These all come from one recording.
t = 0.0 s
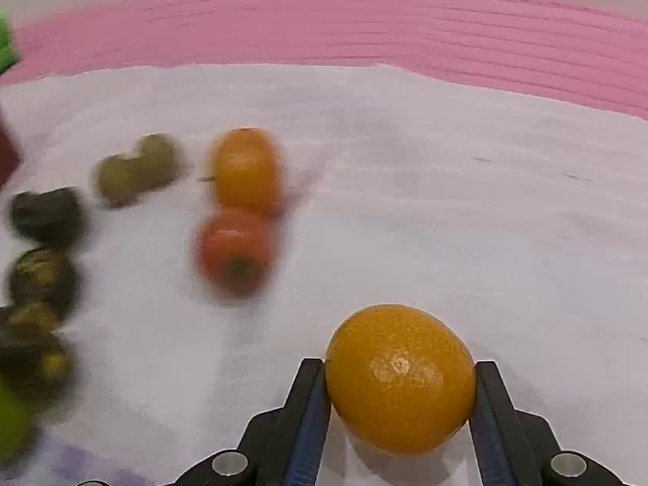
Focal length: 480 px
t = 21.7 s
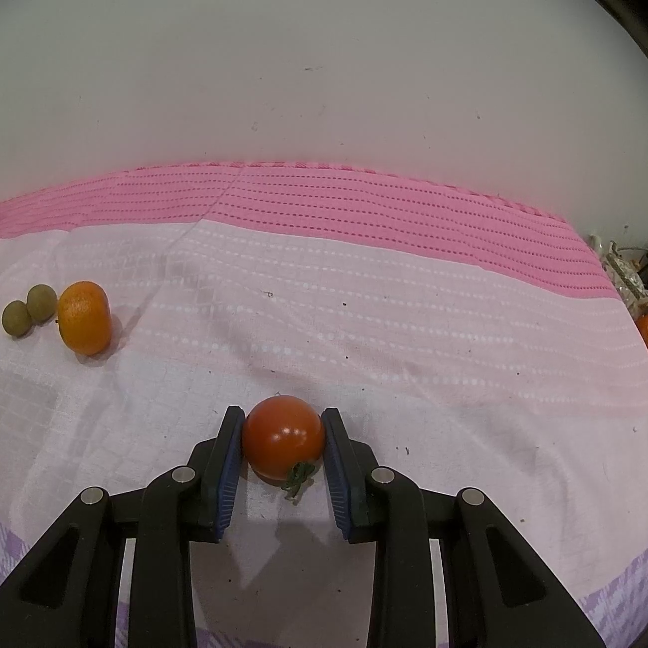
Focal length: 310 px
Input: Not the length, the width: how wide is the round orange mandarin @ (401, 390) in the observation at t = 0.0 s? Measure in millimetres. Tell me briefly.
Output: About 35mm, judging by the image.
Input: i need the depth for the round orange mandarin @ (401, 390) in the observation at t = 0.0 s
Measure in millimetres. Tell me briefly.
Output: Estimated at 101mm.
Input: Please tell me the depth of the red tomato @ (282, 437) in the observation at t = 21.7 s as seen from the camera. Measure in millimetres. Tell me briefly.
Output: Estimated at 98mm.
